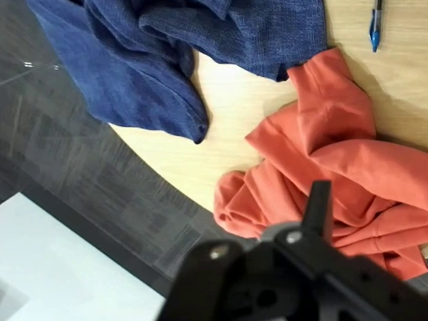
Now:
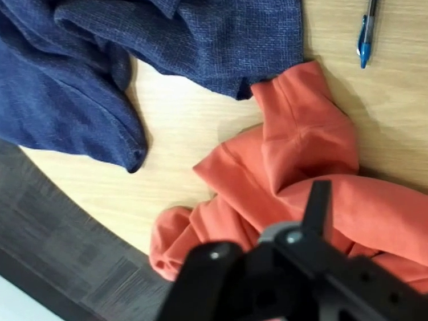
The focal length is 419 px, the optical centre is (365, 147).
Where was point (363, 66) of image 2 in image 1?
[374, 50]
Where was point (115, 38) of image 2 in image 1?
[183, 37]
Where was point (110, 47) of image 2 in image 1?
[178, 43]
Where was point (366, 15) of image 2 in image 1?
[374, 9]
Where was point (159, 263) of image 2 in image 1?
[221, 216]
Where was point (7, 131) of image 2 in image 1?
[102, 113]
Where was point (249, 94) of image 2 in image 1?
[286, 77]
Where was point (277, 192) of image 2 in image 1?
[310, 154]
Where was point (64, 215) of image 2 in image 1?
[136, 189]
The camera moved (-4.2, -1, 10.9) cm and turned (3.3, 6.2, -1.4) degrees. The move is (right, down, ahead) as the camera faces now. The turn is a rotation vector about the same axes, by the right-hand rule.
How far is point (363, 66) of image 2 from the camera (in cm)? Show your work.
Same point in image 1: (374, 50)
Lens distortion: small
Without the rotation = (374, 50) rotated by (-3.3, -6.2, 1.4) degrees = (331, 75)
Disparity in x = 331 − 363 = -32 px
Pixels from centre = 331 − 365 = -34 px
Depth = (focal length × move right − pixels from centre × move ahead) / disparity = (419 × (-4.2) − (-34) × 10.9) / (-32) = (-1759.8 − (-370.6)) / (-32) = -1389.2 / (-32) = 43.4 cm
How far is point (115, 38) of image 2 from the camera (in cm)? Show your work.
Same point in image 1: (183, 37)
Lens distortion: small
Without the rotation = (183, 37) rotated by (-3.3, -6.2, 1.4) degrees = (132, 52)
Disparity in x = 132 − 115 = 17 px
Pixels from centre = 132 − 365 = -233 px
Depth = (focal length × move right − pixels from centre × move ahead) / disparity = (419 × (-4.2) − (-233) × 10.9) / 17 = (-1759.8 − (-2539.7)) / 17 = 779.9 / 17 = 45.9 cm
